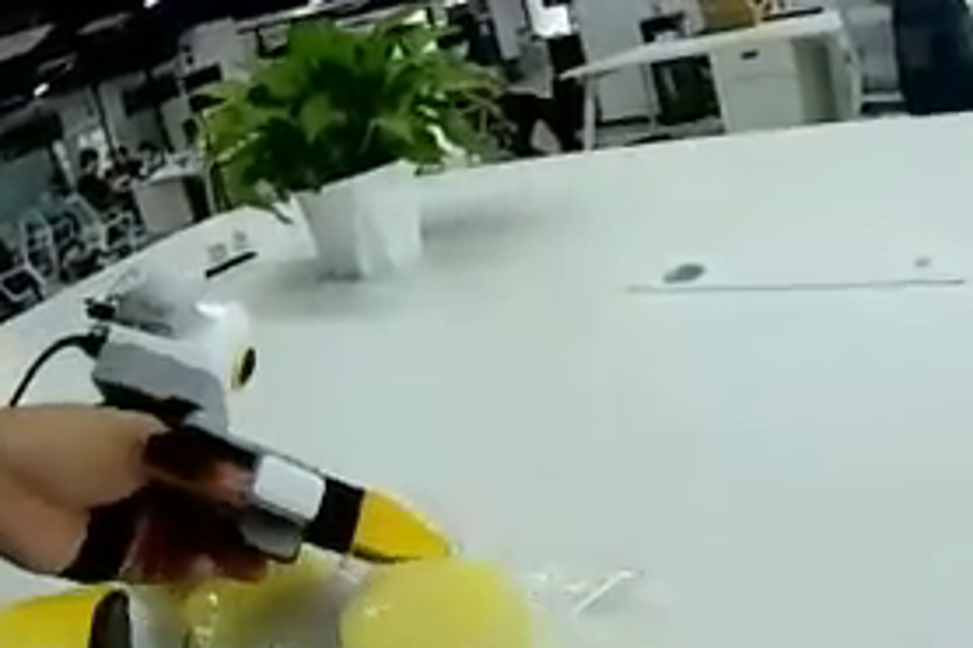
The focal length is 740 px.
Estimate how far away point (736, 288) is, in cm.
59.8
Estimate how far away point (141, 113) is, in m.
5.404
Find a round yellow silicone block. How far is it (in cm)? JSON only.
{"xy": [439, 646], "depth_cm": 25.2}
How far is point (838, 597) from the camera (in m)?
0.274
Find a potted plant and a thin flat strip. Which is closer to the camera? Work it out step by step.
Potted plant: pixel (351, 131), depth ≈ 83.3 cm
Thin flat strip: pixel (806, 278), depth ≈ 58.4 cm
Compare the depths: 58.4 < 83.3
Closer: thin flat strip
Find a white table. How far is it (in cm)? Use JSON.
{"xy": [918, 429], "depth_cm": 36.4}
